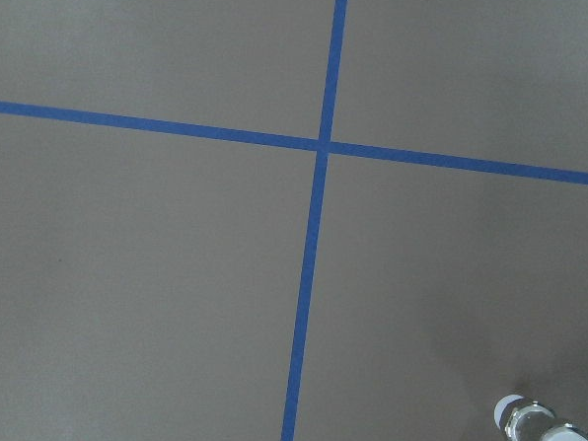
the point at (581, 413) z distance from camera (centimetres): 37.8
the point at (224, 93) z distance from camera (centimetres): 39.4
the point at (330, 354) z distance from camera (centimetres): 38.4
the point at (127, 285) z distance from camera (centimetres): 38.9
the point at (440, 346) z distance from camera (centimetres): 38.3
the point at (348, 2) z distance from camera (centimetres): 39.6
camera-to-point at (503, 388) distance (centimetres): 38.0
